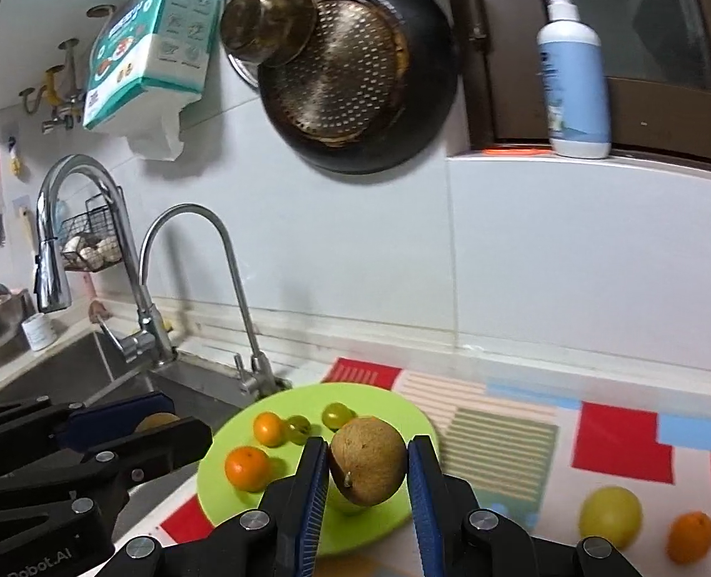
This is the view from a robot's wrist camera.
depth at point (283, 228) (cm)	49
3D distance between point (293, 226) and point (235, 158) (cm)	13
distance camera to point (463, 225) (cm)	37
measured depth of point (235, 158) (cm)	49
